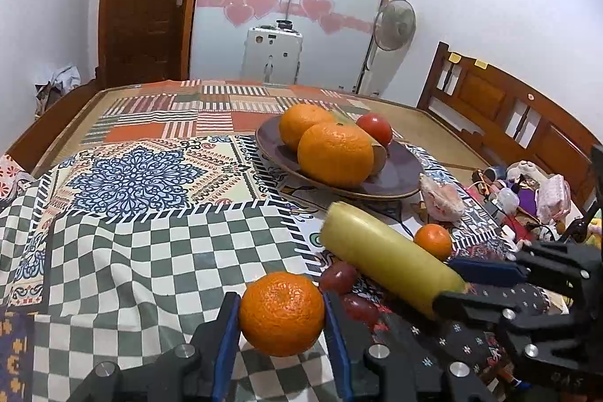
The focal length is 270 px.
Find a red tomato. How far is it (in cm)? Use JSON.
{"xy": [372, 122], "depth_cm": 30.3}
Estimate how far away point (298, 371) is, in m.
0.129
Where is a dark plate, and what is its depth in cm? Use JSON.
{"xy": [397, 181], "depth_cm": 27.7}
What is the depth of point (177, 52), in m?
2.009
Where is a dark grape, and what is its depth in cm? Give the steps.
Position in the image: (338, 279)
Edges: (324, 271), (353, 286)
Span in the image = √((353 - 324)² + (286 - 271)²) = 33 px
Actual span ≈ 2.1 cm
Distance = focal length × actual span / span in the image = 270 × 2.1 / 33 = 17.2 cm
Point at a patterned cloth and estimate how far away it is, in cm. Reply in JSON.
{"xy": [108, 257], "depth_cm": 14.7}
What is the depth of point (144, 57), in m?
1.947
